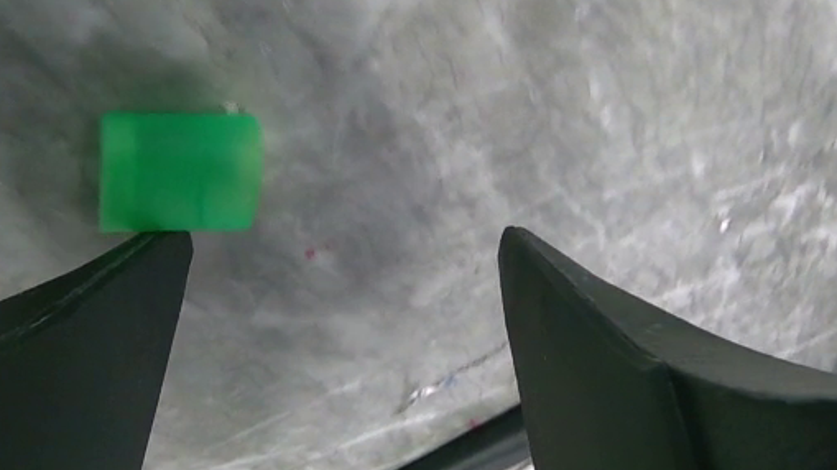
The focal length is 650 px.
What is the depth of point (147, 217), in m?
0.131
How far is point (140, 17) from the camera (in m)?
0.120
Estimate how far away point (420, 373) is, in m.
0.230
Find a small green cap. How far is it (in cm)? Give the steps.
Location: (178, 171)
Edge pixels: (101, 171), (261, 173)
Apparent size = sqrt((261 - 101)^2 + (173 - 171)^2) = 160 px
Actual size: about 3.1 cm
Distance from the camera = focal length * actual size / apparent size = 650 * 3.1 / 160 = 12.6 cm
